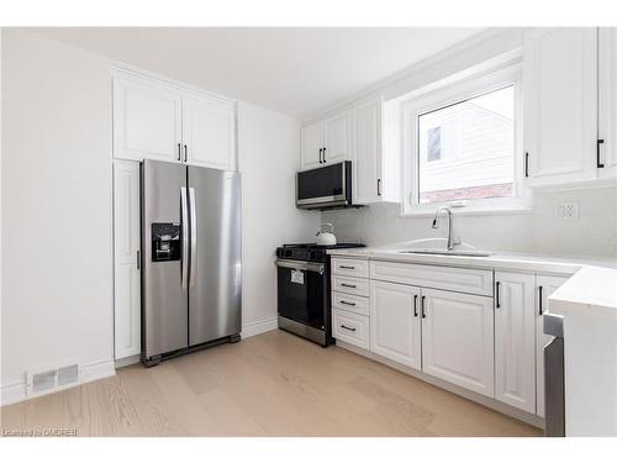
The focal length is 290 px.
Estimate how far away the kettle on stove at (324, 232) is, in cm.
302.9
